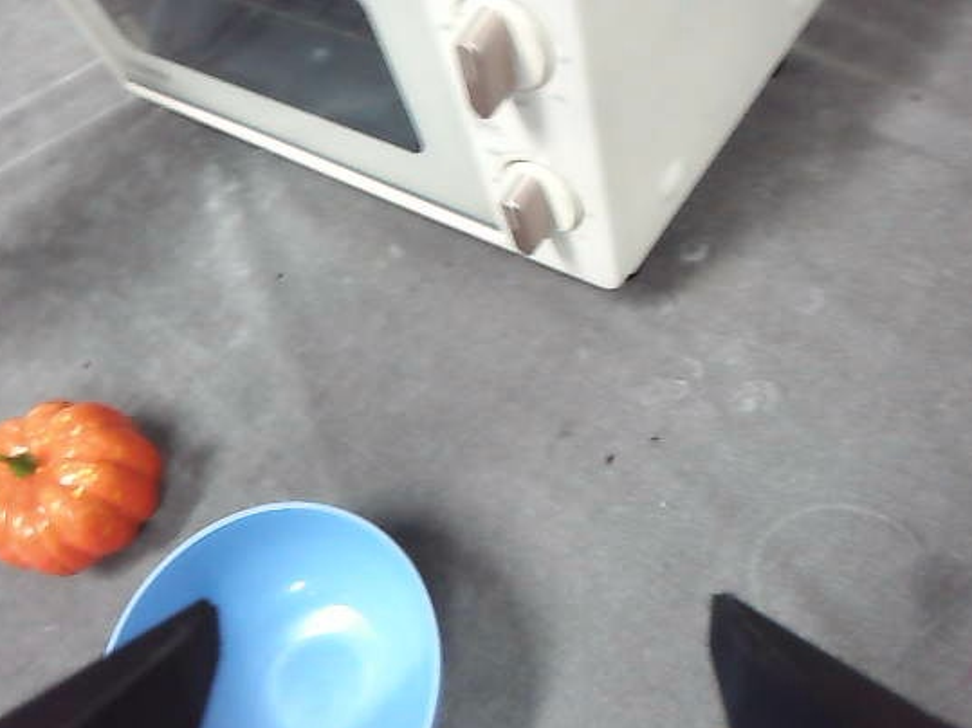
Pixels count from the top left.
Q: Depth of the pumpkin from the viewer, in meters? Number only.
A: 0.366
Q: Depth of the bowl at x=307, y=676 from the viewer, in meters? Number only.
A: 0.345
Q: how far should the hand go to the side and up or down to be in front of the bowl
(Unit: meters)
A: left: 0.067, down: 0.151
Q: Estimate how far the pumpkin sits to the left or right of the gripper tips. (Unit: meters)
A: left: 0.180
